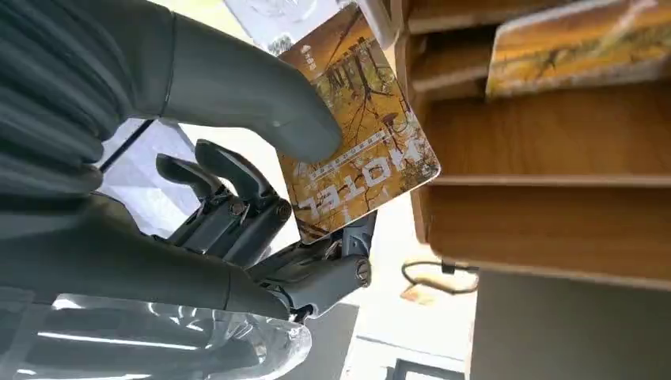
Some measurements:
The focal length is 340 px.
### camera to the wooden divider tray located at column 547, row 134 distance pls
1. 6 cm
2. 29 cm
3. 62 cm
4. 13 cm
4.

### Are the camera and the surface at column 585, row 128 separated by more than 10 cm?
1. No
2. Yes
2.

### Estimate the distance from the camera to the surface at column 416, row 295.
1. 50 cm
2. 12 cm
3. 24 cm
1.

